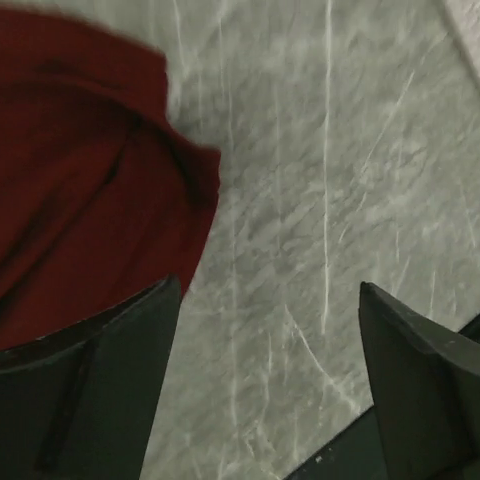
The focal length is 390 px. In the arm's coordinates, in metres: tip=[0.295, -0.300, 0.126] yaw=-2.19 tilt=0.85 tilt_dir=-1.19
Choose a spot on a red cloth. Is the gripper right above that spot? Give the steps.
Red cloth: at (90, 200)
Where the gripper would land: (182, 241)
Offset right in the picture ≈ -0.052 m
Offset up in the picture ≈ 0.029 m
Picture right, in the arm's axes = (cos(yaw), sin(yaw)) = (cos(-2.19), sin(-2.19)) = (-0.580, -0.814)
Picture up, in the arm's axes = (-sin(yaw), cos(yaw)) = (0.814, -0.580)
Move = offset right · picture right + offset up · picture up = -0.052 · (-0.580, -0.814) + 0.029 · (0.814, -0.580) = (0.054, 0.026) m
Target = tip + move = (0.295, -0.300) + (0.054, 0.026) = (0.349, -0.274) m
Length of the move = √(0.054² + 0.026²) = 0.060 m
Lined up (within 0.02 m)? 0.060 ≥ 0.02, so no
